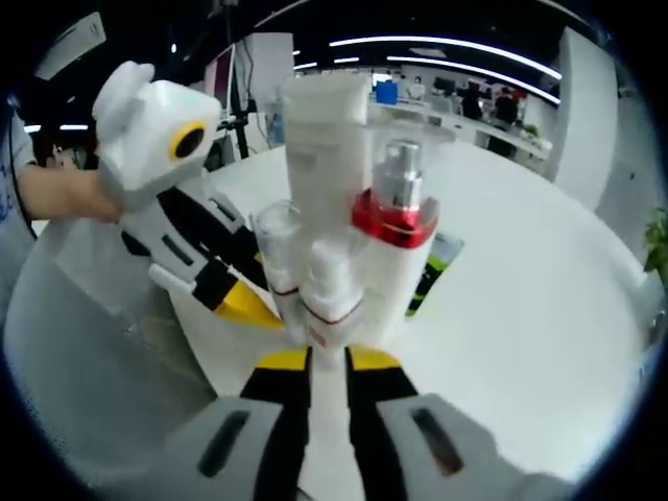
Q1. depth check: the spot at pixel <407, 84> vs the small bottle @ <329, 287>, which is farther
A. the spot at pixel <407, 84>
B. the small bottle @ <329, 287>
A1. A

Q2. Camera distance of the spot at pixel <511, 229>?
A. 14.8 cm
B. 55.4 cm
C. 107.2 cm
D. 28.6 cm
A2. D

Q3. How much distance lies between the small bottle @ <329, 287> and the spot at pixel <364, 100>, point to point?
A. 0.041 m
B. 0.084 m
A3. B

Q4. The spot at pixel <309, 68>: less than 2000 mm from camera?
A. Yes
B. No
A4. B

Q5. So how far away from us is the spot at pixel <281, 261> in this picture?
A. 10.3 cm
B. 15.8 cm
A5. A

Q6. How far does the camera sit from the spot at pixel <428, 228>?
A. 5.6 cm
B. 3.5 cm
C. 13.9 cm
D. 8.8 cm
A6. D

